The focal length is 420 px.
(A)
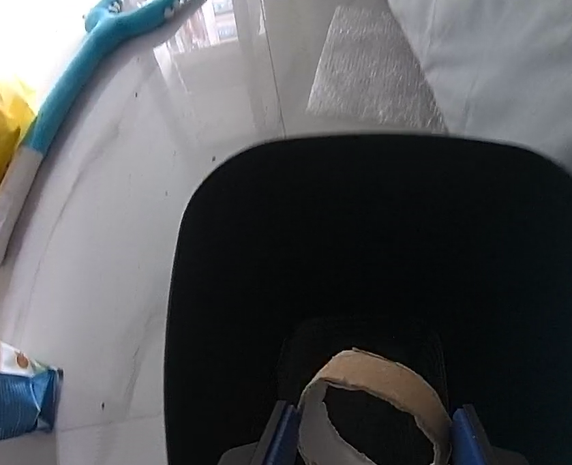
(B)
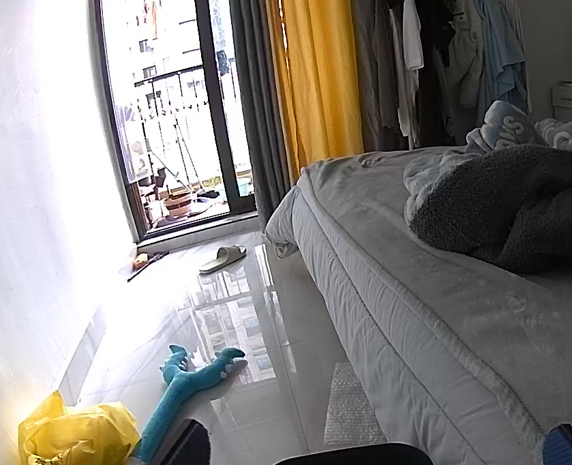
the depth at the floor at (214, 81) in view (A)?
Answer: 0.635 metres
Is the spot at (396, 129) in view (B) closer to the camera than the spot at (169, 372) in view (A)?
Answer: no
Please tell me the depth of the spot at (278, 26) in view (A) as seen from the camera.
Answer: 0.687 metres
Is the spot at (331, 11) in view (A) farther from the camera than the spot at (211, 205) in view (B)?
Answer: no
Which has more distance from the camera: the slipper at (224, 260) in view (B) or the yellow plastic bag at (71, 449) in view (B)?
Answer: the slipper
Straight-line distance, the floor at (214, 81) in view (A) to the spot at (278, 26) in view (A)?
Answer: 0.164 metres
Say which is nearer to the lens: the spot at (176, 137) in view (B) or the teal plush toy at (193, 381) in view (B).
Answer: the teal plush toy at (193, 381) in view (B)
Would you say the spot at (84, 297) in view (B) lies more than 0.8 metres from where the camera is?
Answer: yes
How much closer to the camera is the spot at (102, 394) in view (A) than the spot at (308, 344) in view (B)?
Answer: 0.754 metres
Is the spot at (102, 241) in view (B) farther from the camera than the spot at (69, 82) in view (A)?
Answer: yes
